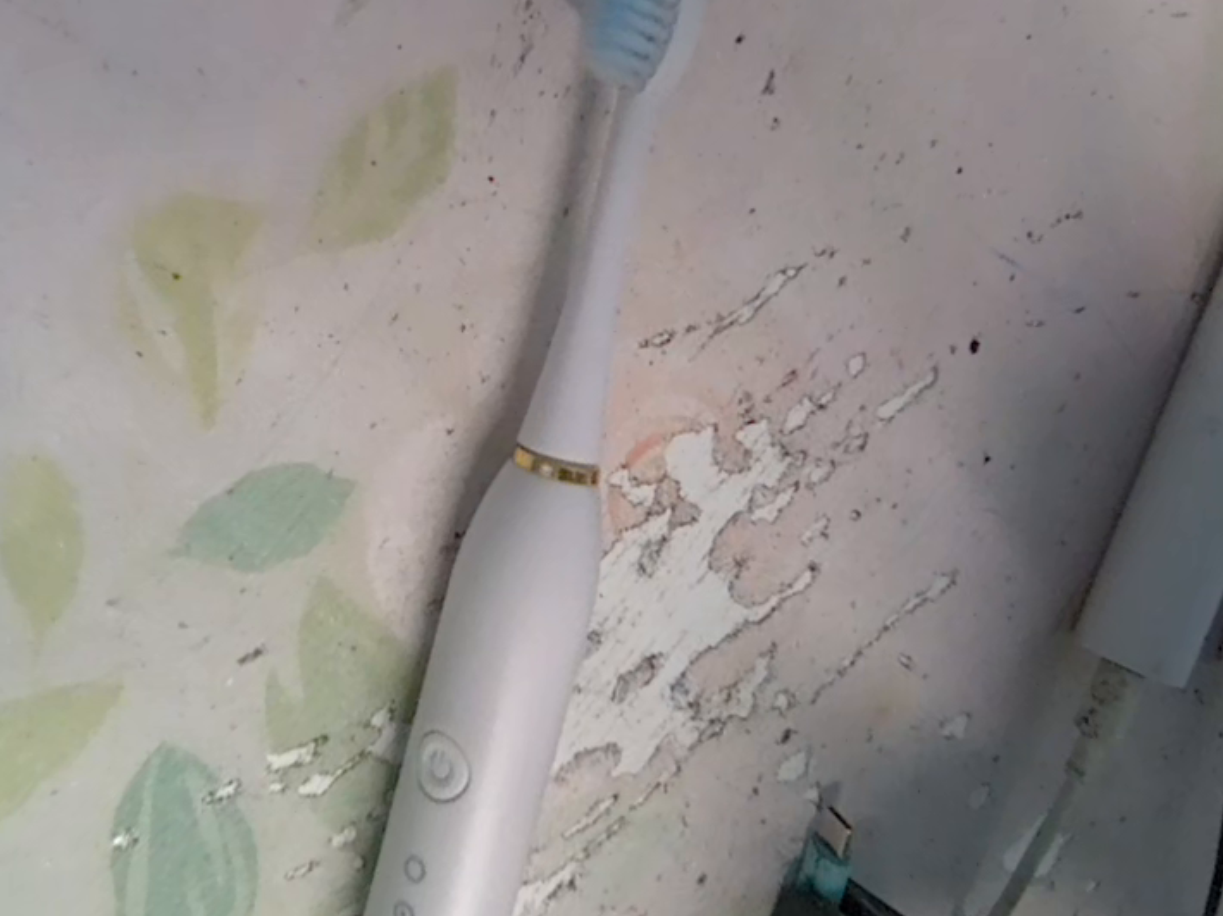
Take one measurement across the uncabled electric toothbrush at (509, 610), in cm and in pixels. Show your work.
Actual size ≈ 2.3 cm
Edges: (446, 594), (586, 630)
Size in the image = √((586 − 446)² + (630 − 594)²) = 145 px
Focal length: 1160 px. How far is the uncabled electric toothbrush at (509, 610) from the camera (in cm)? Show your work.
Distance = focal length × actual size / size in the image = 1160 × 2.3 / 145 = 18.4 cm
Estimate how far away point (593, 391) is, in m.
0.185
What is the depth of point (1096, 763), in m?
0.279
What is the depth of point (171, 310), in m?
0.163
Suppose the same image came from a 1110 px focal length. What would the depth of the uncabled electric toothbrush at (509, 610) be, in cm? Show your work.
Distance = focal length × actual size / size in the image = 1110 × 2.3 / 145 = 17.6 cm
